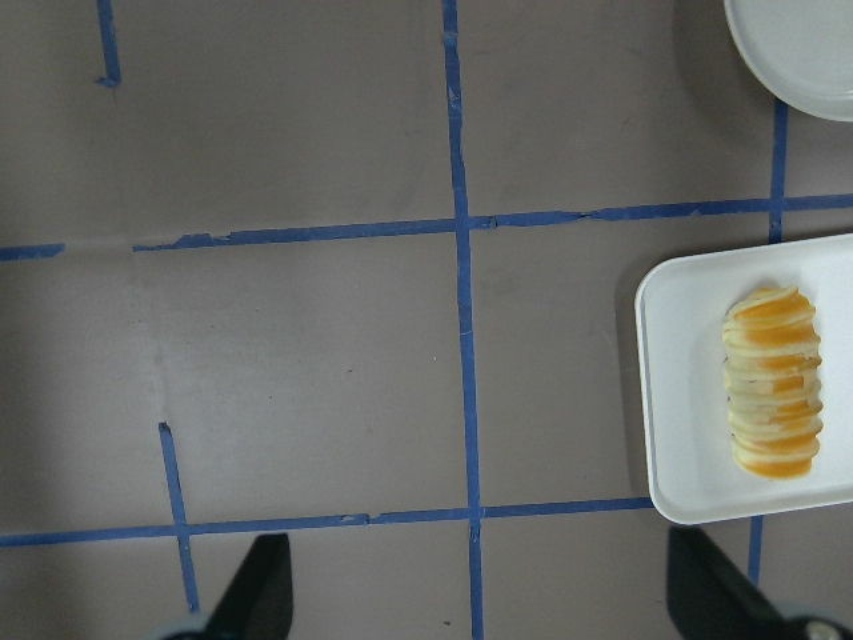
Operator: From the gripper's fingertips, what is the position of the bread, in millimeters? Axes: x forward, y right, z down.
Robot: (283, 233, -43)
